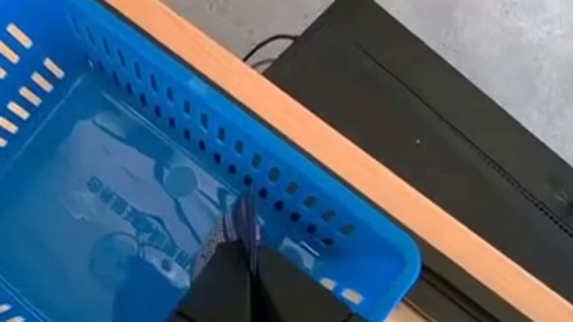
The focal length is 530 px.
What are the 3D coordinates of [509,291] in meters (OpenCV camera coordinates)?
(0.081, 0.049, 0.211)

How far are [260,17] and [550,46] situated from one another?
554mm

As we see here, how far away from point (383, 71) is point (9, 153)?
45.1cm

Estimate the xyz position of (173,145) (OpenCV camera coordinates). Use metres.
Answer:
(-0.046, -0.006, 0.210)

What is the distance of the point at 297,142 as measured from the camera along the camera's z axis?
21.7 centimetres

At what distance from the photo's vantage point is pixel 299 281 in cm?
8.7

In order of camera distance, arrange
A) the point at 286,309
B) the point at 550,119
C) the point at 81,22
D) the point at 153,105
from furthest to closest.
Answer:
the point at 550,119 → the point at 153,105 → the point at 81,22 → the point at 286,309

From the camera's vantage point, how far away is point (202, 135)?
0.612 ft

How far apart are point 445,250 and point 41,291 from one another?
157 millimetres

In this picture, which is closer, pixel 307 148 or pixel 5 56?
pixel 5 56

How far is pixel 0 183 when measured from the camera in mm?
201

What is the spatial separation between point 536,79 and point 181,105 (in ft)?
3.45

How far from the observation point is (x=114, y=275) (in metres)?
0.20

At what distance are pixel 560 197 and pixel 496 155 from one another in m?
0.07

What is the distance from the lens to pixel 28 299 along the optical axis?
19.5 cm

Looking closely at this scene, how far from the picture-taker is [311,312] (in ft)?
0.25

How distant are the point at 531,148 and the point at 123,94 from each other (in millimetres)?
487

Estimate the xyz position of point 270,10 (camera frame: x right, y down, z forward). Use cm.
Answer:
(-3.6, -29.5, 106.6)

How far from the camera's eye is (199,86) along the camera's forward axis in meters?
0.16

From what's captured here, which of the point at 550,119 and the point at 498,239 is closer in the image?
the point at 498,239

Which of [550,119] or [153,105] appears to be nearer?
[153,105]

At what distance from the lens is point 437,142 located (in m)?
0.58

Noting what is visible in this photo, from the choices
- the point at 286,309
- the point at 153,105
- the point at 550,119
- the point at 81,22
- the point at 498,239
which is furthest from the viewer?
the point at 550,119
